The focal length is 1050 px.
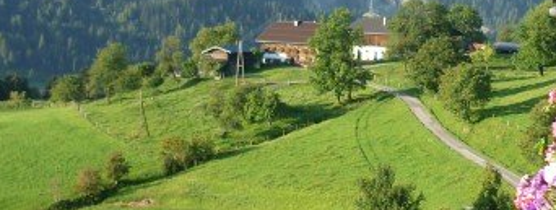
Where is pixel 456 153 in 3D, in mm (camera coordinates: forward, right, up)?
(64568, 11025, -3036)

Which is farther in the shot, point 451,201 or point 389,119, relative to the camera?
point 389,119

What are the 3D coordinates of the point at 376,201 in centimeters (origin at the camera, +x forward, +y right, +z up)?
(4577, 429, -419)

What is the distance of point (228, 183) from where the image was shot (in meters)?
68.3

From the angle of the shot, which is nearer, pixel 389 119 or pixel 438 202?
pixel 438 202

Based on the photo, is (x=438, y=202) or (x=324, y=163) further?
(x=324, y=163)

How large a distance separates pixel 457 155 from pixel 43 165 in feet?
104

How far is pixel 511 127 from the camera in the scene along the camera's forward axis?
6734 cm

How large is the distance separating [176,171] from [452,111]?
65.0ft

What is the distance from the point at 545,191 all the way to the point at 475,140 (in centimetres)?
6523

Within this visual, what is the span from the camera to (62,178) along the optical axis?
74.8 metres

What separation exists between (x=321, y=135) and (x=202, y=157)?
8589 millimetres

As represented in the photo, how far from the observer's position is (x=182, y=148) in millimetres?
75124

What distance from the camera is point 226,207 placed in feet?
210

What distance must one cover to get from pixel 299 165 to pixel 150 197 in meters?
9.82

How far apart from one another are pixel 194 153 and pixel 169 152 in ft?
6.11

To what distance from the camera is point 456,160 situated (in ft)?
206

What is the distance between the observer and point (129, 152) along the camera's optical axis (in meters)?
80.4

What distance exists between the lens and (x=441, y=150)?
6583cm

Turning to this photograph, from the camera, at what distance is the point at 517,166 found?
63.2 m

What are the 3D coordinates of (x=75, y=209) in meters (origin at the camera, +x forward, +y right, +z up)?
(69.21, -12.90, -6.66)
